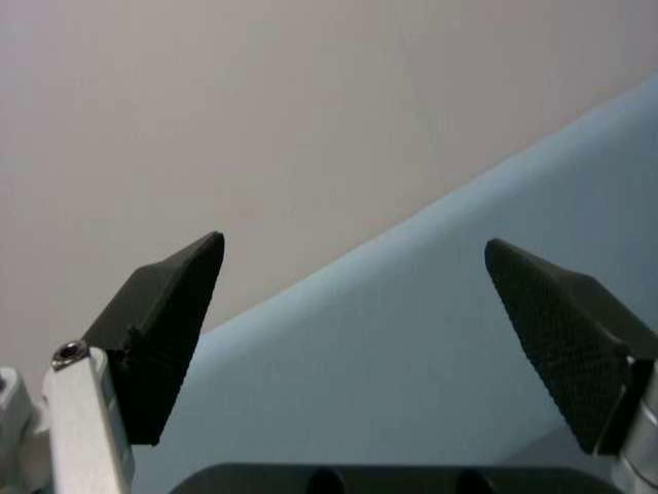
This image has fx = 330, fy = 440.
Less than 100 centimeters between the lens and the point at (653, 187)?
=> Yes
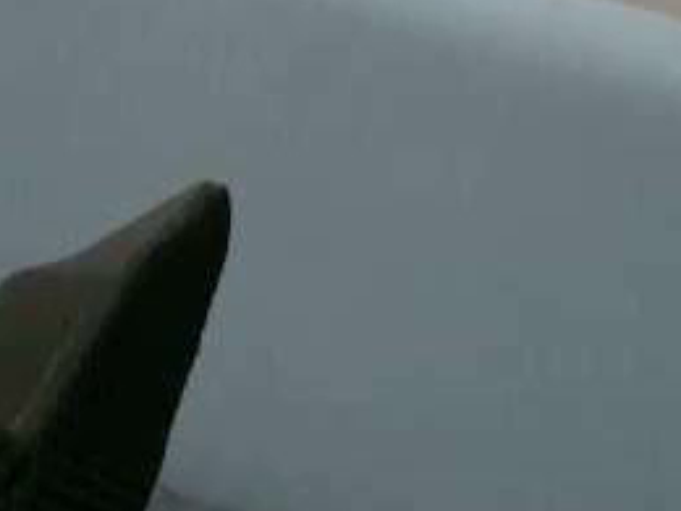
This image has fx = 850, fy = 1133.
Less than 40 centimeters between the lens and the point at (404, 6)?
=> No
